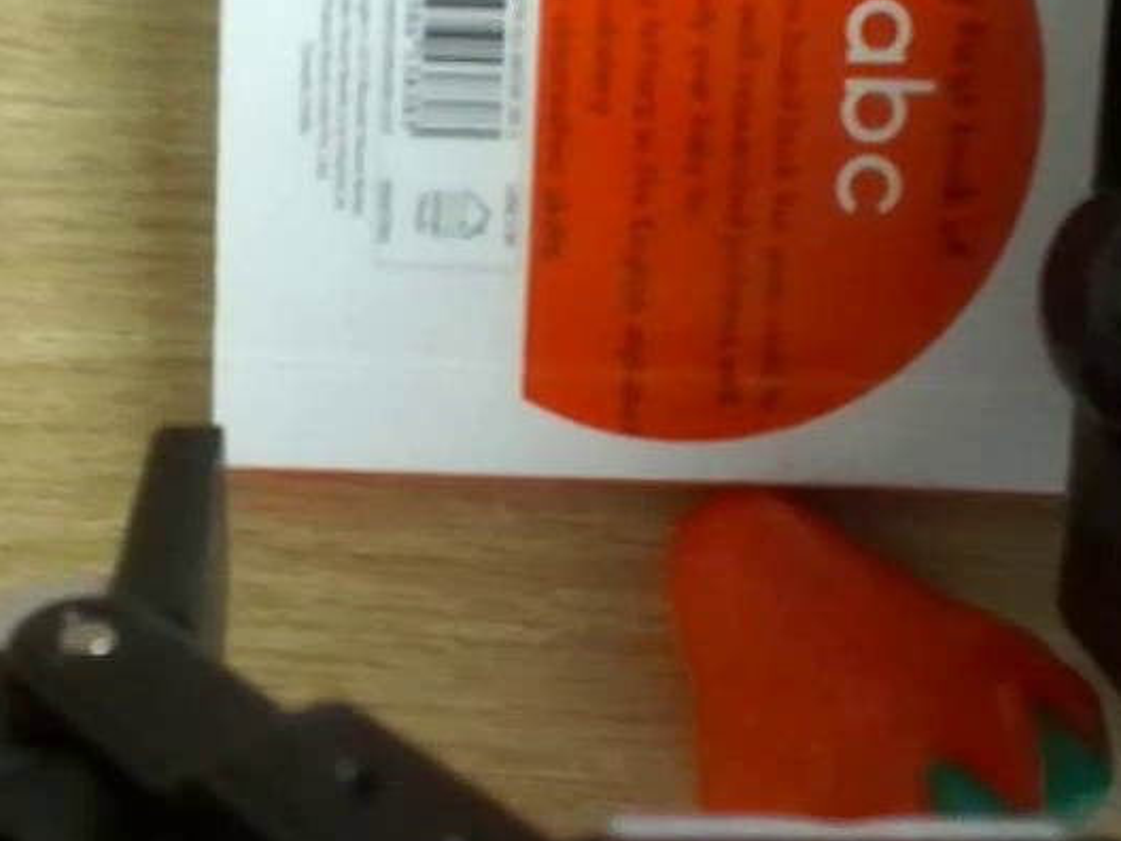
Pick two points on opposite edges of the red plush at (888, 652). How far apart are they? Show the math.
Real span ≈ 4.0 cm
Edge pixels: (678, 659), (1054, 648)
Apparent span = sqrt((1054 - 678)^2 + (659 - 648)^2) = 376 px
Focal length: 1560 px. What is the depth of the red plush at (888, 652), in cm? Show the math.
Distance from the camera = focal length * real span / apparent span = 1560 * 4.0 / 376 = 16.6 cm
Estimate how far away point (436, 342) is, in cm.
18.0
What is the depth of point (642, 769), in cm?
19.5
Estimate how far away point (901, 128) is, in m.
0.177
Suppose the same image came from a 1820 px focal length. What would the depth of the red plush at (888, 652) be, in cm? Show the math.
Distance from the camera = focal length * real span / apparent span = 1820 * 4.0 / 376 = 19.4 cm
